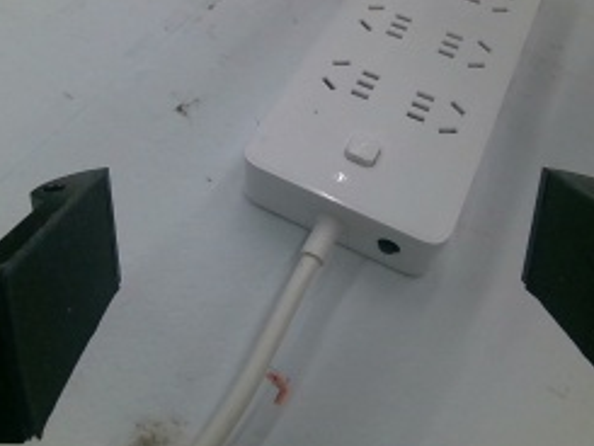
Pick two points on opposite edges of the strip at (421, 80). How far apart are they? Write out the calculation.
Physical span ≈ 8.3 cm
Edges: (327, 36), (496, 116)
Span in the image = √((496 − 327)² + (116 − 36)²) = 187 px
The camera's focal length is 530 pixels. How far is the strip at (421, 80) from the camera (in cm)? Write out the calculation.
Depth = focal length × physical span ÷ span in the image = 530 × 8.3 ÷ 187 = 23.5 cm
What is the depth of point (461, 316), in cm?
20.7
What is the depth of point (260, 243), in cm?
22.2
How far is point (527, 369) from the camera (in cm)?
19.6
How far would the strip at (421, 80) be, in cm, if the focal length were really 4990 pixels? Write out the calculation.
Depth = focal length × physical span ÷ span in the image = 4990 × 8.3 ÷ 187 = 221.5 cm
